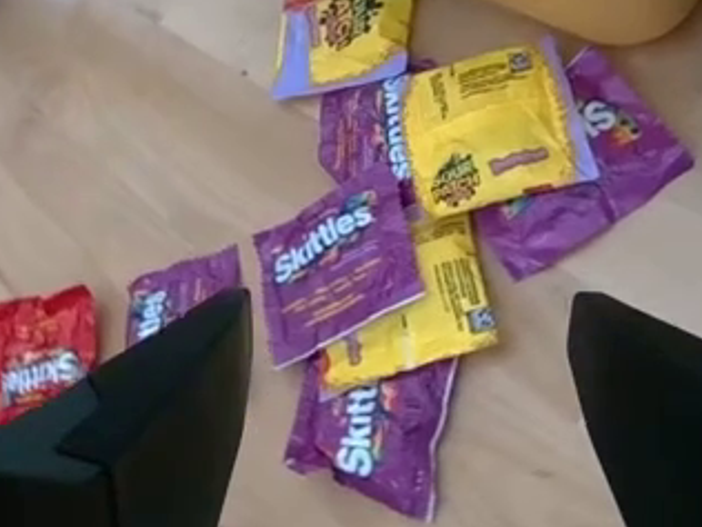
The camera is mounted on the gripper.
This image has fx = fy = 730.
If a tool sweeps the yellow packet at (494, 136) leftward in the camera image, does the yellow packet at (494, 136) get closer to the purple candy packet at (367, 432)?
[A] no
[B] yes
B
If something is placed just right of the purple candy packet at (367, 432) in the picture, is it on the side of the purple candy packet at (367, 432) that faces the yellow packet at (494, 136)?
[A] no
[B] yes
B
